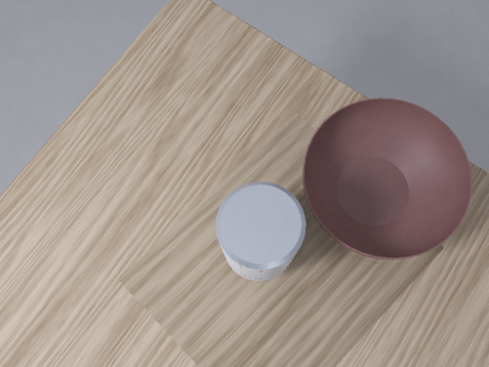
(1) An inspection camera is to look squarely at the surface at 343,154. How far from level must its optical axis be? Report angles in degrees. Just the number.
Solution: 56
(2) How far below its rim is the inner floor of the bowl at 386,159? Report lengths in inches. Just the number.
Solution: 2
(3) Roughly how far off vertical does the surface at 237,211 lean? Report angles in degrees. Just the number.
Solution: 90
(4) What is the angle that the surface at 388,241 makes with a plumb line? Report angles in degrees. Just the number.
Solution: 51
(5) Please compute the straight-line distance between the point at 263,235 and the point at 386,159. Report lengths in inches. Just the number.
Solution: 8
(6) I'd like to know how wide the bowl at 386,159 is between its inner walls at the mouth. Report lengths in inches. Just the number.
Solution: 6
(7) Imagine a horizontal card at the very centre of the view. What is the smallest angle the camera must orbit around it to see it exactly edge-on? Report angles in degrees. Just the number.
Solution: 72
